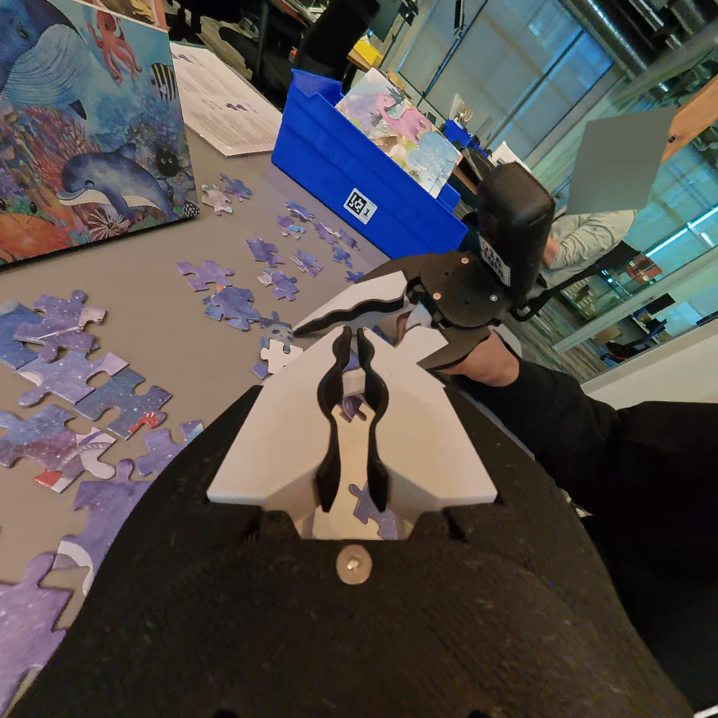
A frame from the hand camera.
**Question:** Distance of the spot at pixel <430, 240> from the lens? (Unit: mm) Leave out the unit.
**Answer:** 429

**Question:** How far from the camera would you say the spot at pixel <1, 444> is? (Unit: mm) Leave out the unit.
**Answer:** 121

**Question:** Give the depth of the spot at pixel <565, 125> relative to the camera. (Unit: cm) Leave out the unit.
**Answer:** 491.1

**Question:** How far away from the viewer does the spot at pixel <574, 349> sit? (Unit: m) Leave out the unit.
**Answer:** 3.923

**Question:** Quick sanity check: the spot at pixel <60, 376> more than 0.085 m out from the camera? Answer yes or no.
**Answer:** Yes

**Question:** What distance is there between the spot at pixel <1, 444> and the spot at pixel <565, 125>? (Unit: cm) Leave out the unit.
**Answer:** 707.3

